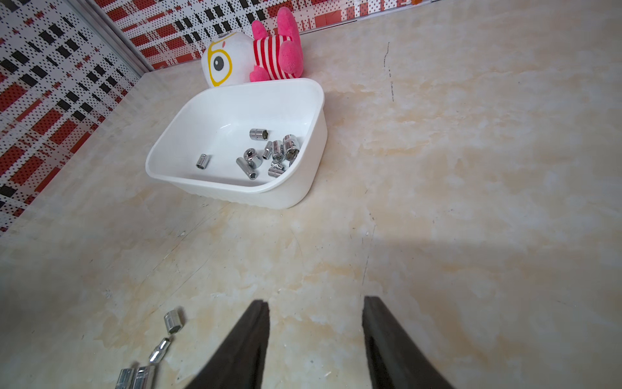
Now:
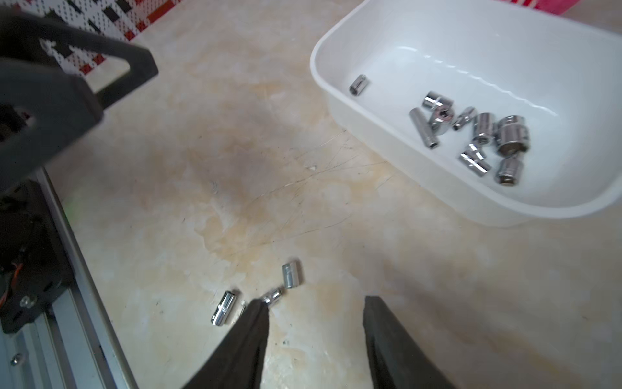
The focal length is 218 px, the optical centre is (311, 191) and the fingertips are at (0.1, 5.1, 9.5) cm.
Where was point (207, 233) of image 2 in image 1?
[105, 335]
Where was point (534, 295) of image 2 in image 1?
[327, 231]
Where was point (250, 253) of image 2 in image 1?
[143, 327]
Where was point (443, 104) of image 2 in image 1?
[251, 148]
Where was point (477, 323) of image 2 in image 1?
[300, 271]
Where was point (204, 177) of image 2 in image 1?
[98, 290]
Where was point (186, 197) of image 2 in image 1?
[83, 316]
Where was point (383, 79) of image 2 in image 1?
[219, 150]
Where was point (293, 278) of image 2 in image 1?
[173, 322]
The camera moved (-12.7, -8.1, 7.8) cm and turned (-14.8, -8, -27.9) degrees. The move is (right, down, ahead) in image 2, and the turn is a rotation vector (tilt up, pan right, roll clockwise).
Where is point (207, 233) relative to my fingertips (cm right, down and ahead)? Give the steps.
In image 1: (105, 335)
Lens distortion: small
With the camera's turn undone = (105, 335) rotated by (14.8, 8, 27.9) degrees = (144, 173)
Disparity in x = 144 - 207 = -63 px
Pixels from centre = 144 - 311 = -167 px
Depth = (focal length * move right - pixels from centre * move ahead) / disparity = (218 * (-12.7) - (-167) * 7.8) / (-63) = (-2768.6 - (-1302.6)) / (-63) = -1466 / (-63) = 23.3 cm
Right of the camera ≈ -11.2 cm
Down from the camera ≈ 4.2 cm
Offset = (right, down, depth) - fingertips = (-11.2, 4.2, 23.3) - (0.1, 5.1, 9.5) = (-11.3, -0.9, 13.8) cm
Between the fingers? no
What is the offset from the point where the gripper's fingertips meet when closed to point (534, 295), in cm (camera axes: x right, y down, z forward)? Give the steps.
In image 1: (327, 231)
Lens distortion: small
With the camera's turn undone = (327, 231) rotated by (14.8, 8, 27.9) degrees = (349, 187)
Disparity in x = 349 - 534 = -185 px
Pixels from centre = 349 - 311 = 38 px
Depth = (focal length * move right - pixels from centre * move ahead) / disparity = (218 * (-12.7) - 38 * 7.8) / (-185) = (-2768.6 - 296.4) / (-185) = -3065 / (-185) = 16.6 cm
Right of the camera ≈ 17.0 cm
Down from the camera ≈ 7.4 cm
Offset = (right, down, depth) - fingertips = (17.0, 7.4, 16.6) - (0.1, 5.1, 9.5) = (16.9, 2.3, 7.1) cm
Between the fingers? no
